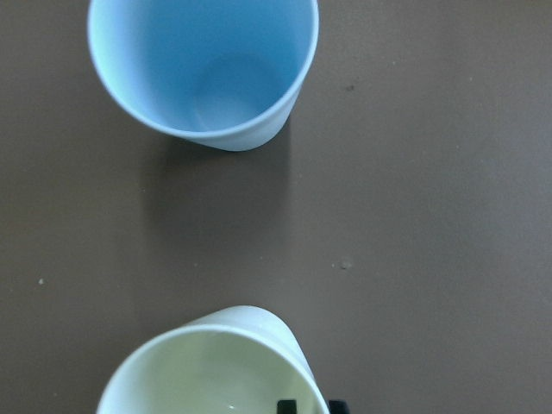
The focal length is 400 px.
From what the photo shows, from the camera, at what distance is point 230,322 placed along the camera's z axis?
19.8 centimetres

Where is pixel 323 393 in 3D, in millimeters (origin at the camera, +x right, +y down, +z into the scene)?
(24, 97, 206)

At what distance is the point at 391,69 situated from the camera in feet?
0.692

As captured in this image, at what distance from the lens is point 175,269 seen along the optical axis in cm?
21.2

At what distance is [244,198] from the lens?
0.695ft

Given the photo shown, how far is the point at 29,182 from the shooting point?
0.218 m

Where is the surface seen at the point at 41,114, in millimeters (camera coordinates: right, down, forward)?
(-130, -50, 219)

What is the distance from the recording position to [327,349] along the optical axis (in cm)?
20.6

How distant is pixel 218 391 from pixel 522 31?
245 mm

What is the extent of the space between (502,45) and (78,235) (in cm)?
24.7

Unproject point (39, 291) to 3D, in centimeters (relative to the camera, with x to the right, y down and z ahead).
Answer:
(-12.9, 4.7, 21.5)

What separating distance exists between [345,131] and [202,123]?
0.250 feet

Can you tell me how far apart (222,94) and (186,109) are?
0.070 feet

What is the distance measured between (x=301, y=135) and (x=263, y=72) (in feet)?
0.128

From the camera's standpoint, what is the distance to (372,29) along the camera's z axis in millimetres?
212

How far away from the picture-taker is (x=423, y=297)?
0.672 feet

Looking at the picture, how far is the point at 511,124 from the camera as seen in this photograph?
20.7 cm

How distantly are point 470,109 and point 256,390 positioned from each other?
183mm
